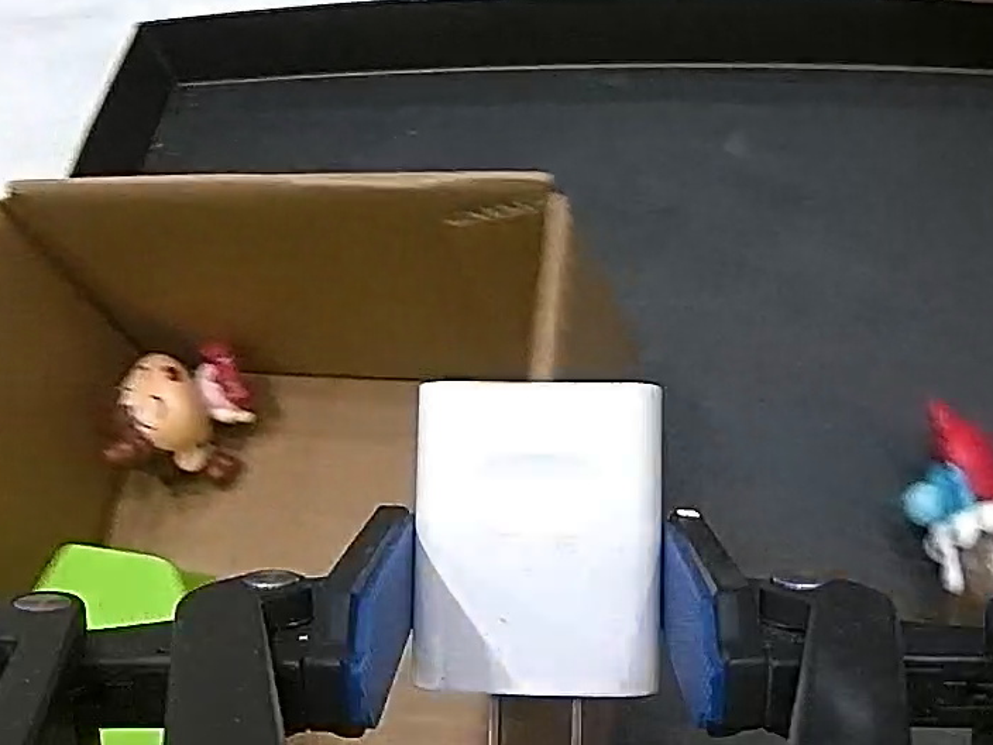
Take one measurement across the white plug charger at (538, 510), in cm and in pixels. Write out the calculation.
Actual size ≈ 4.1 cm
Endpoints: (536, 697), (540, 381)
Size in pixels = √((540 - 536)² + (697 - 381)²) = 316 px
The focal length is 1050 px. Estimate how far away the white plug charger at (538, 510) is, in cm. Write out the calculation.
Distance = focal length × actual size / size in pixels = 1050 × 4.1 / 316 = 13.6 cm
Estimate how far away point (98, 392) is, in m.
0.296
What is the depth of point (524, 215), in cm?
23.4
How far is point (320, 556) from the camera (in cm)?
28.8
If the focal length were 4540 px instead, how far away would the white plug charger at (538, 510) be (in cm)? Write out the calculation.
Distance = focal length × actual size / size in pixels = 4540 × 4.1 / 316 = 58.9 cm
